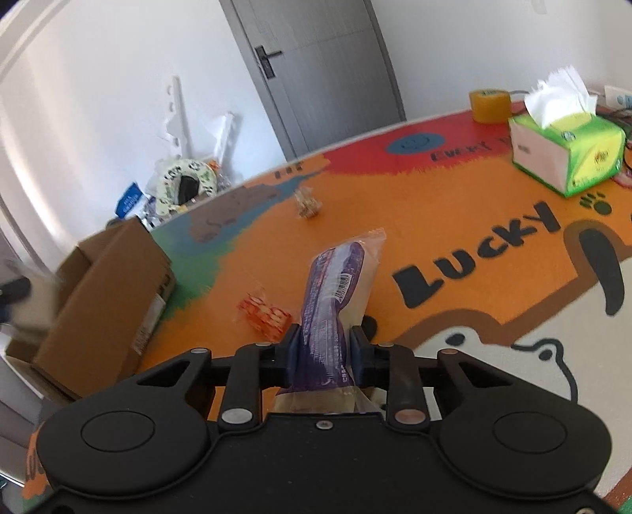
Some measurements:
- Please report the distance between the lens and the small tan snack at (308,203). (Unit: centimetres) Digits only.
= 33.0
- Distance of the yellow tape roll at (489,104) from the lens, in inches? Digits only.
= 15.3
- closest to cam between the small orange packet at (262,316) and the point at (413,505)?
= point at (413,505)
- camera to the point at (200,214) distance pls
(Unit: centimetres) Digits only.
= 48.8
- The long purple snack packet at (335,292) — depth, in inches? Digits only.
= 5.3
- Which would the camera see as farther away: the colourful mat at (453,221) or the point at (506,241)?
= colourful mat at (453,221)
